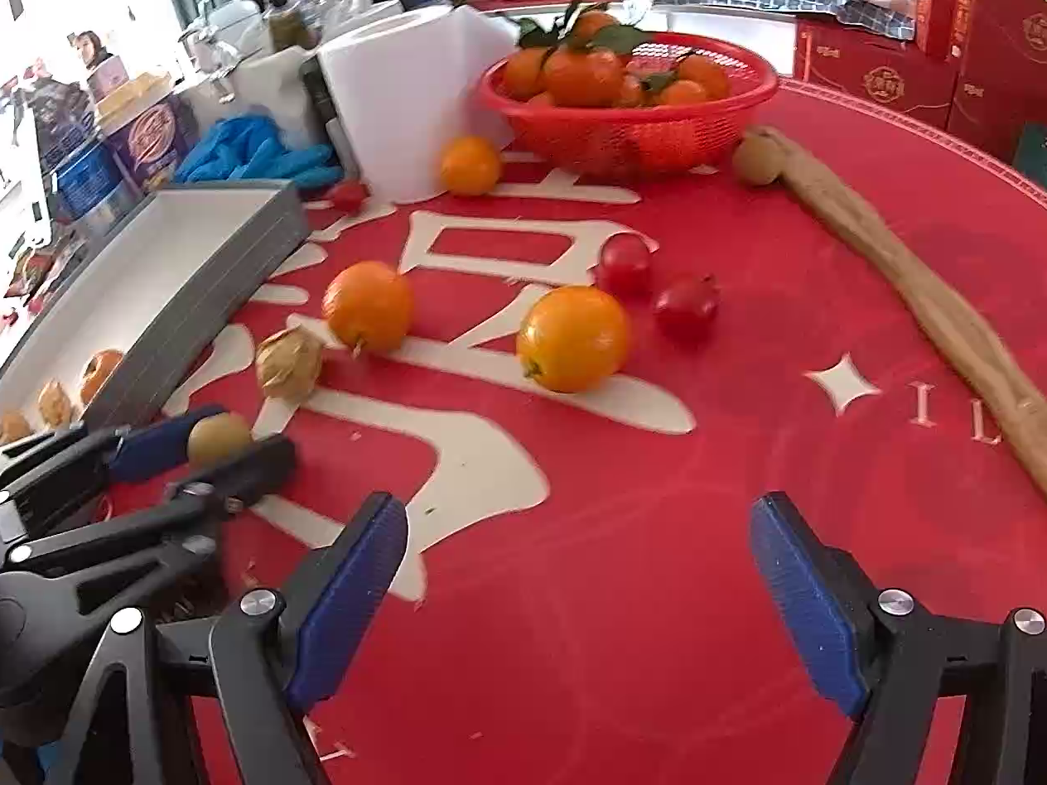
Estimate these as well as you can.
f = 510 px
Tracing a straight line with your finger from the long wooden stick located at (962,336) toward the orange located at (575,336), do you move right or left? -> left
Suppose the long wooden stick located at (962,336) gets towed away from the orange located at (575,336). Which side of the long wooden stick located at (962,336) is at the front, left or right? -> right
